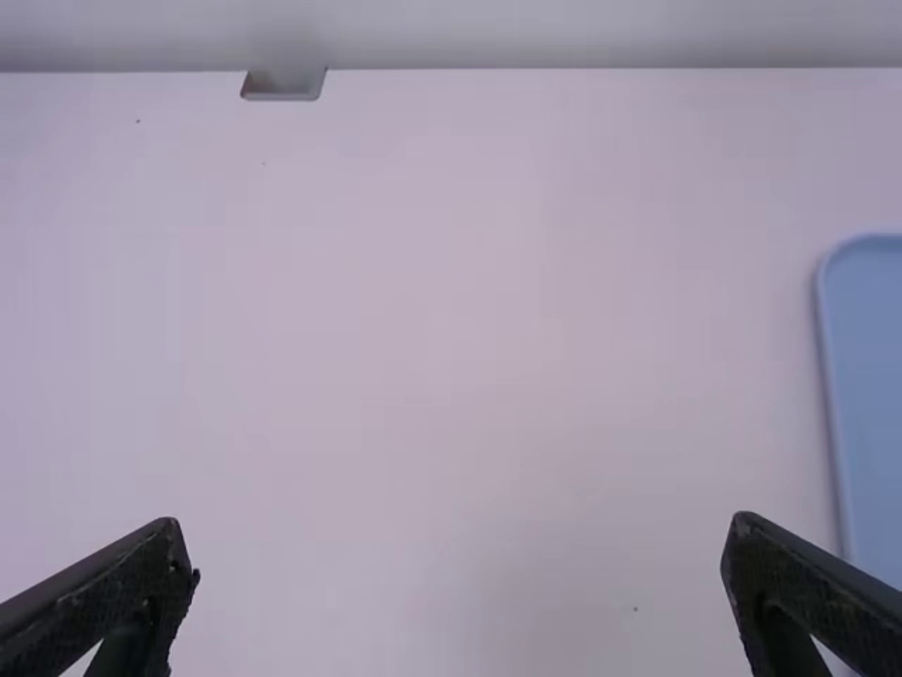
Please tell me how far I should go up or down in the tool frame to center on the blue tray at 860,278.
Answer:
down: 2.7 cm
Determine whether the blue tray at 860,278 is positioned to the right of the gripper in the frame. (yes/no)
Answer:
yes
